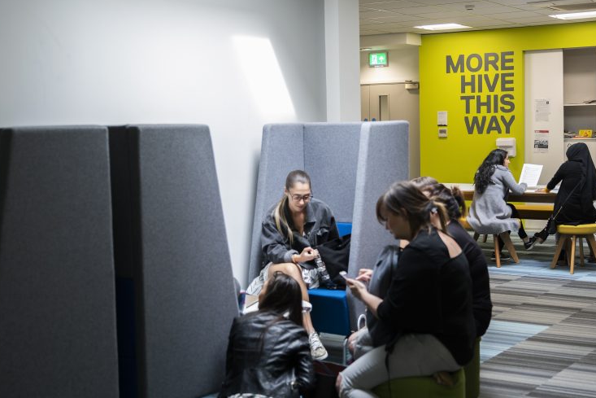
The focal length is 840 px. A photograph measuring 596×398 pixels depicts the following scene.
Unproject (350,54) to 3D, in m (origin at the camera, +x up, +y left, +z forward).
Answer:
(1.23, -0.45, 7.14)

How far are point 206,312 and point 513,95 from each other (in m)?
9.19

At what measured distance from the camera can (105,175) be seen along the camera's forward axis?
378 centimetres

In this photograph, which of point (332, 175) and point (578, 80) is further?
point (578, 80)

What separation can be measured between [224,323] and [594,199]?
18.8ft

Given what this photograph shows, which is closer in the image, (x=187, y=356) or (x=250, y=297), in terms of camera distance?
(x=187, y=356)

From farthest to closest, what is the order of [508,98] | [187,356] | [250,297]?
1. [508,98]
2. [250,297]
3. [187,356]

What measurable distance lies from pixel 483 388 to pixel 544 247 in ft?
19.6

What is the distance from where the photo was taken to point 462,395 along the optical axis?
3.75 metres

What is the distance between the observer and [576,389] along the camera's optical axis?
485cm

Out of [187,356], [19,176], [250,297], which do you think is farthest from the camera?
[250,297]

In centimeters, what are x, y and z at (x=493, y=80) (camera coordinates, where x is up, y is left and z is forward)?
(181, -297, 1261)

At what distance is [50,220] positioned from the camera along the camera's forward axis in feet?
11.7

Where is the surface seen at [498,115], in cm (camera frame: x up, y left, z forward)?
(128, -304, 1261)

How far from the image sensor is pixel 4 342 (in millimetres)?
3402

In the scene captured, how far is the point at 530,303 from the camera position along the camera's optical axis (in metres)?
7.24

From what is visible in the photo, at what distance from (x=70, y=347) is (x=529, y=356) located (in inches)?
128

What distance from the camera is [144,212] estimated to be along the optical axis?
3.96m

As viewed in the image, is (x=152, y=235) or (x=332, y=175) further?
(x=332, y=175)

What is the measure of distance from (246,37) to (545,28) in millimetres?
7345

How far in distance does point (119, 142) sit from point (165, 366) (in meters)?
1.10

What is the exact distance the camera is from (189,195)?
165 inches

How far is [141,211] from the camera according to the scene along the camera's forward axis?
3.95 meters
